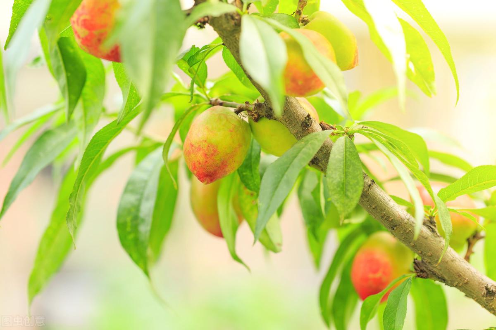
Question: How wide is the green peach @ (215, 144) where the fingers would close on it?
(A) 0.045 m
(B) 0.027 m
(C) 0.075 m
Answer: (A)

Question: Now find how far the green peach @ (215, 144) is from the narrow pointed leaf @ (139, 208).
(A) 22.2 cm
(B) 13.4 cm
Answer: (B)

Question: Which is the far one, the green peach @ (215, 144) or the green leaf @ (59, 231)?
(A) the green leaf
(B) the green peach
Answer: (A)

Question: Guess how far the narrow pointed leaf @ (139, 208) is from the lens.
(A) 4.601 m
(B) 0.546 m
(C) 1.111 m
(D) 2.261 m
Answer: (B)

